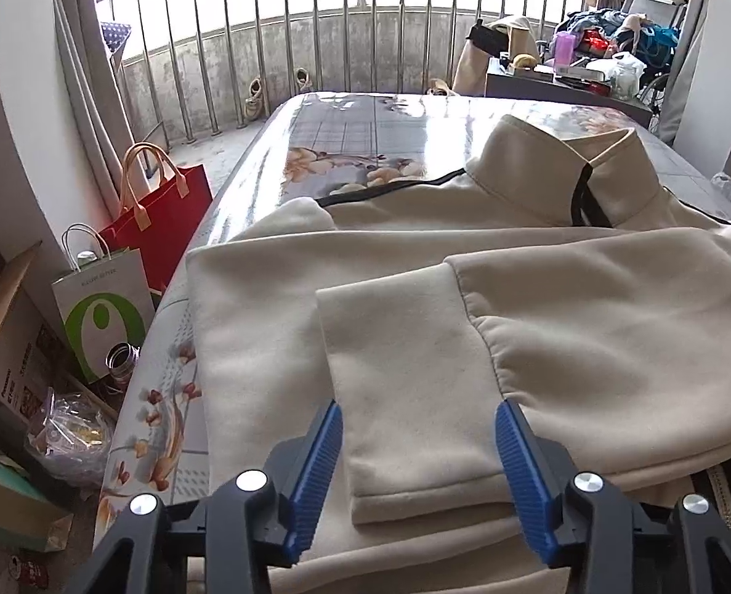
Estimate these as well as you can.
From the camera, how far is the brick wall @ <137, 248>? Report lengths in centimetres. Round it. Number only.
not found
At which pixel can you see a large cream jacket, and how far away, in centimetres?
<537, 297>, 17 cm
Give me the range from the camera to the floral table @ <351, 130>. Report lengths in centimetres. Round it. Number only.
40
I need to know if the railing @ <351, 39> is closer than 80 cm to the camera. Write 1 for yes and 0 for no.
0
